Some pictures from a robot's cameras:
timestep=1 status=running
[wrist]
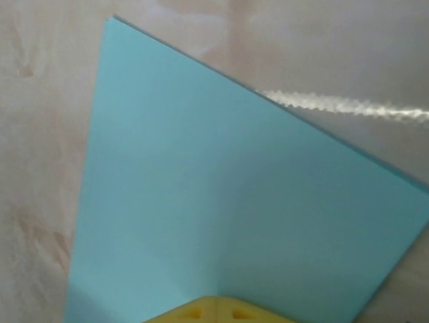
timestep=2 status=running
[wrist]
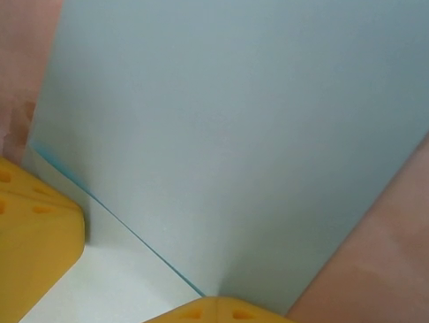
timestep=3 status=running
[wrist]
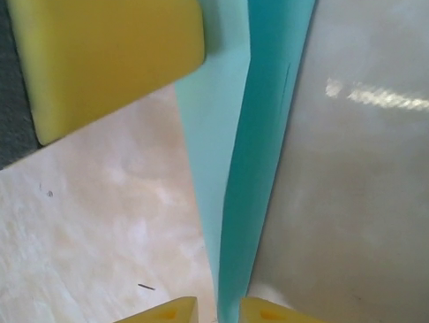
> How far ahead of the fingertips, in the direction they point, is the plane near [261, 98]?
~1.7cm
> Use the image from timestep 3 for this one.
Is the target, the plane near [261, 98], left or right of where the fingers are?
right
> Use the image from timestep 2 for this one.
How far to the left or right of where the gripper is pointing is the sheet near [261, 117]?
0.9cm to the right
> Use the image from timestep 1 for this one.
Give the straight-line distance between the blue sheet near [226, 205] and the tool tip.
~3.1cm
